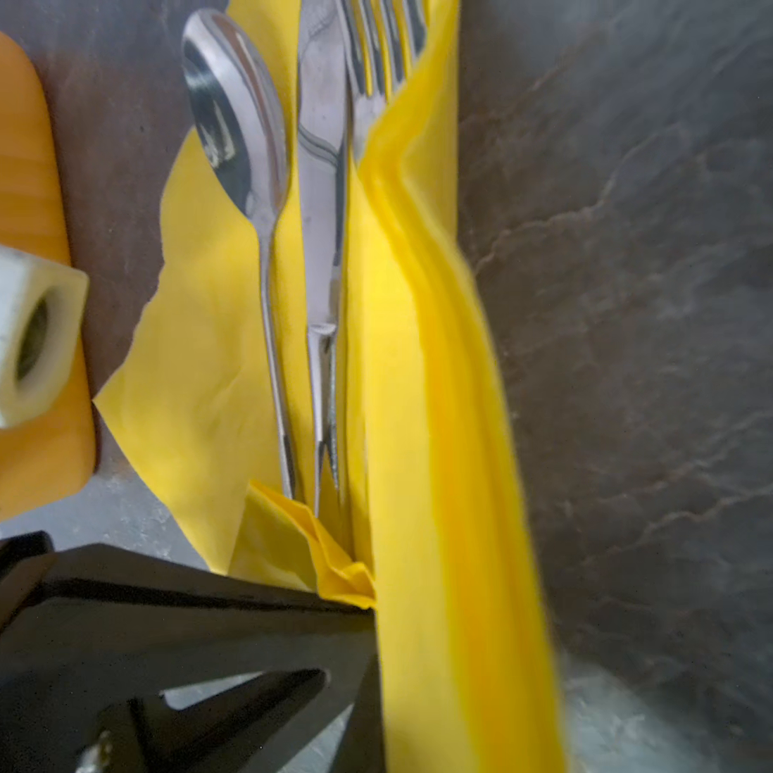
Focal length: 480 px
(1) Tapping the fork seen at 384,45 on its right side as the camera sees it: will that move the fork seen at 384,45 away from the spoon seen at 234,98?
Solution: no
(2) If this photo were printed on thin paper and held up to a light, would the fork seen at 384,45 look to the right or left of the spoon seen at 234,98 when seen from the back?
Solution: left
